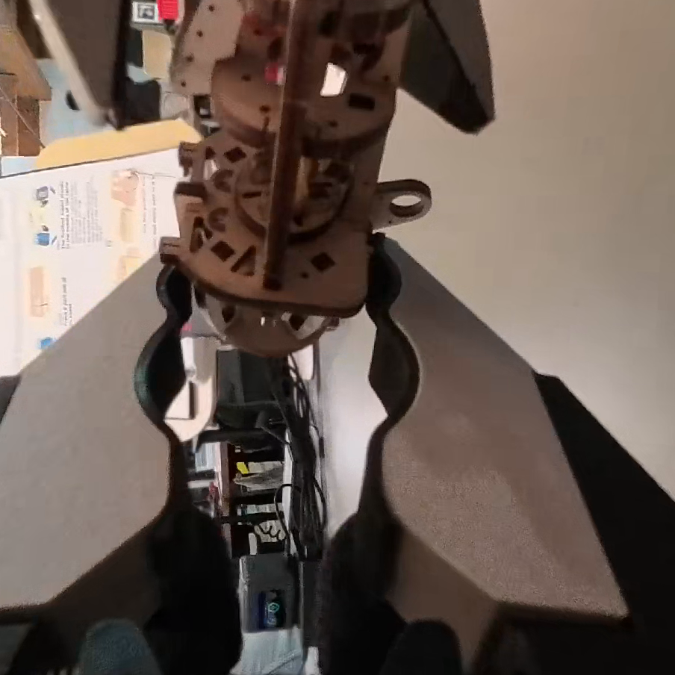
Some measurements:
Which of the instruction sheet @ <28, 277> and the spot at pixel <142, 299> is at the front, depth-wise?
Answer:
That's the spot at pixel <142, 299>.
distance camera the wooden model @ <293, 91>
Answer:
8.9 centimeters.
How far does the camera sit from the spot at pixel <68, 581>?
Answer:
Roughly 6.3 centimeters.
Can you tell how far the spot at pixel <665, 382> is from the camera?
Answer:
Looks like 17.6 centimeters.
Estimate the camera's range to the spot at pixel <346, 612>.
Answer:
Approximately 30.5 centimeters.
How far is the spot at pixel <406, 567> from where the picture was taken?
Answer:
The camera is 7.3 centimeters from the spot at pixel <406, 567>.
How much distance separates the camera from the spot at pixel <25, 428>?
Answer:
8.1 centimeters or so.
